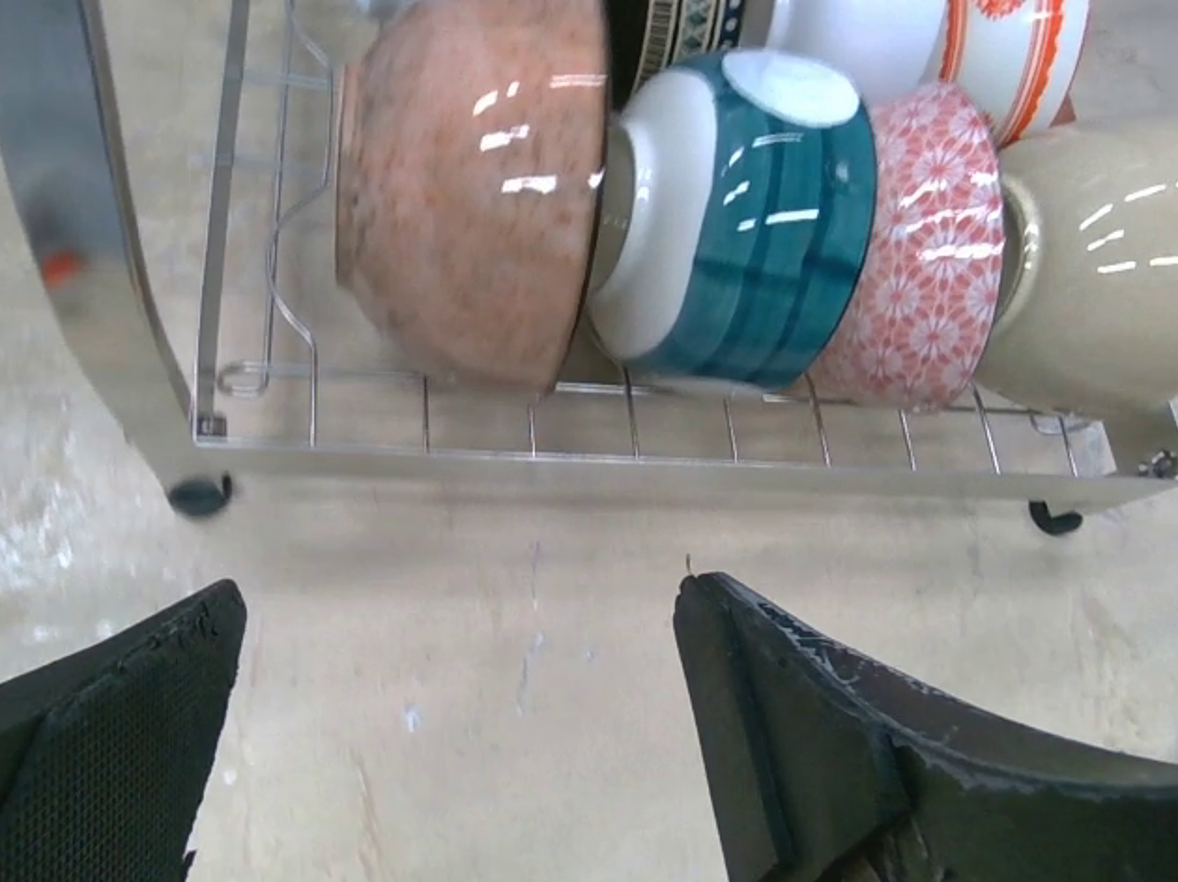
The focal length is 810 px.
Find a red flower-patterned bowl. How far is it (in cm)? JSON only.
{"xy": [898, 363], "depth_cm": 26.0}
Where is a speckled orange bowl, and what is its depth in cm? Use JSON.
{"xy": [474, 103], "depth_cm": 19.1}
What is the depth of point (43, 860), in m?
0.080
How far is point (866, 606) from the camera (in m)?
0.341
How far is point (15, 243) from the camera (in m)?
0.316
